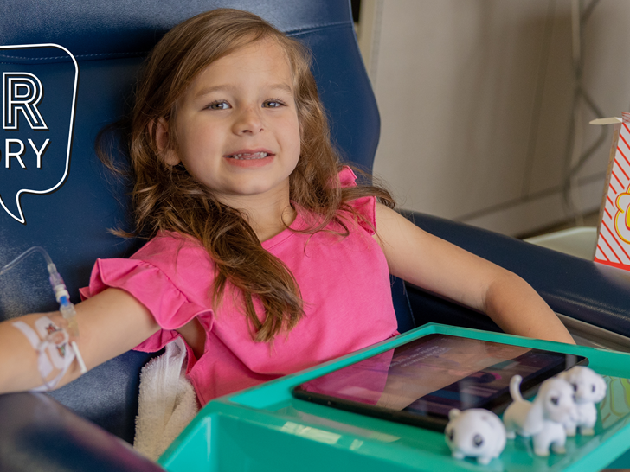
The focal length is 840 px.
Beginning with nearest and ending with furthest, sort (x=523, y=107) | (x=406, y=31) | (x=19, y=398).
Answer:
(x=19, y=398) < (x=406, y=31) < (x=523, y=107)

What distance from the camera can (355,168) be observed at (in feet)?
3.78

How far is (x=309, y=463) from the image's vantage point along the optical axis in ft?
1.94

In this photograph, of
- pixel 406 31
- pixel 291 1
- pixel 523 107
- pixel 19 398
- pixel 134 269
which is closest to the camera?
pixel 19 398

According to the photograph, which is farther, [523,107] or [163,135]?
[523,107]

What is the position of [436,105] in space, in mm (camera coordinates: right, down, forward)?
(331, -360, 2358)

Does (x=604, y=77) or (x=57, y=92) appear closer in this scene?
(x=57, y=92)

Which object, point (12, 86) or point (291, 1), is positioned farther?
point (291, 1)

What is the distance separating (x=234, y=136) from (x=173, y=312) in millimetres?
217

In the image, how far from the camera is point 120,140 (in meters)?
0.95

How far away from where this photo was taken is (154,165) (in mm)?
952

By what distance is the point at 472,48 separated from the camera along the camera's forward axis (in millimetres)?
2390

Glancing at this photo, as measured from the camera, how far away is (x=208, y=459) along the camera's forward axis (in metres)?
0.63

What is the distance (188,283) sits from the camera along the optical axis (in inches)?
33.7

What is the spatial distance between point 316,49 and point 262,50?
0.21 m

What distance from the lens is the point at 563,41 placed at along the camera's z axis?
9.00 ft

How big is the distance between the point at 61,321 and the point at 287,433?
22cm

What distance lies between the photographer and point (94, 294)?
0.82 meters

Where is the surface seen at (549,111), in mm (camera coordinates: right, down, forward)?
(750, -401, 2792)

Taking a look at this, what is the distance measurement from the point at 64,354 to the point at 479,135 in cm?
203

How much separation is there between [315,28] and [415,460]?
75 cm

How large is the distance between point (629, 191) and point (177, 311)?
635mm

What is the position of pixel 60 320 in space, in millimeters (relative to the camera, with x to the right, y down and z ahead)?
(-209, 70, 677)
